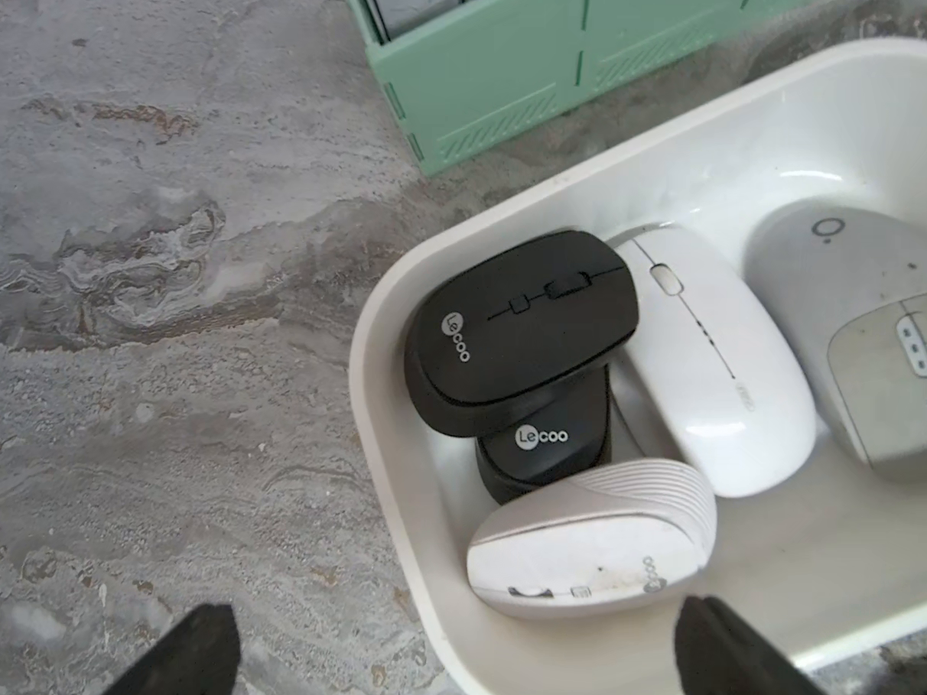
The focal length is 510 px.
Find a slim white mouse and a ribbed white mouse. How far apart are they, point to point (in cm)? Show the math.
Slim white mouse: pixel (717, 367), depth ≈ 19.7 cm
Ribbed white mouse: pixel (589, 544), depth ≈ 18.1 cm
Offset across the image ≈ 7.8 cm
Depth offset = 19.7 - 18.1 = 1.6 cm
Total distance = √(offset across the image² + depth offset²) = √(7.8² + 1.6²) = 8.0 cm
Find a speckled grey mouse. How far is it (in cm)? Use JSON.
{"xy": [887, 334], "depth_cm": 18.2}
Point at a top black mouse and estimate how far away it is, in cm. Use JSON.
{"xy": [518, 330], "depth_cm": 19.0}
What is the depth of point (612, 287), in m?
0.19
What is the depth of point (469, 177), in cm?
25.9
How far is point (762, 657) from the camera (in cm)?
7.5
